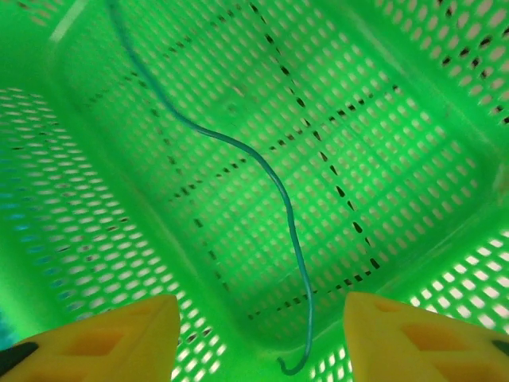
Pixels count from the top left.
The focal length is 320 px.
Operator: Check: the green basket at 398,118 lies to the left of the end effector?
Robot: No.
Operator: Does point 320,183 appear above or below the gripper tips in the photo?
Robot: Point 320,183 appears above the gripper tips in the photo.
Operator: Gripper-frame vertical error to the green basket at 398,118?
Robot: It's 2.9 centimetres up.
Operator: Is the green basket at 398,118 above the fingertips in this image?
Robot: Yes.
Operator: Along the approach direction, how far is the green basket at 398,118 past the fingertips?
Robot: 12.0 centimetres in the pointing direction.
